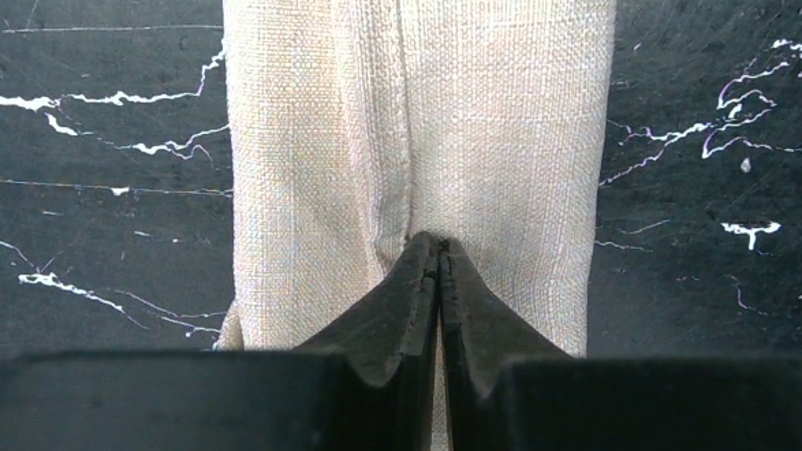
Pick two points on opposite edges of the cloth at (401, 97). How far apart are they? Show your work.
Actual size ≈ 8.4 cm
Edges: (228, 97), (605, 98)
Apparent size = √((605 - 228)² + (98 - 97)²) = 377 px
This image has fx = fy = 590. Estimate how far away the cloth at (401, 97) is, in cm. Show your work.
Distance from the camera = focal length × actual size / apparent size = 590 × 8.4 / 377 = 13.1 cm
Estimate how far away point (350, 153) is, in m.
0.136
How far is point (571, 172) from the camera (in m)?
0.135
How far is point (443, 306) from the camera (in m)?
0.099
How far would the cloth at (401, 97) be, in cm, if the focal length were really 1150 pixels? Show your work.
Distance from the camera = focal length × actual size / apparent size = 1150 × 8.4 / 377 = 25.6 cm
